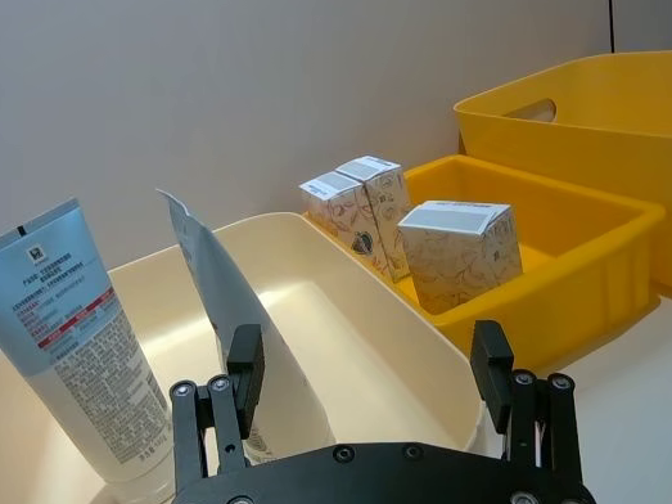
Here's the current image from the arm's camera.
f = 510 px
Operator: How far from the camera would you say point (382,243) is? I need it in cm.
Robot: About 41.8 cm from the camera.
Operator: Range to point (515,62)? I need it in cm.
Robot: The camera is 51.9 cm from point (515,62).
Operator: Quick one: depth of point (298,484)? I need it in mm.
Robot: 116 mm.
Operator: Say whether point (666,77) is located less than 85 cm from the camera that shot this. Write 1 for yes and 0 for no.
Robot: 1
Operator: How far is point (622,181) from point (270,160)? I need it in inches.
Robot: My estimate is 11.5 in.
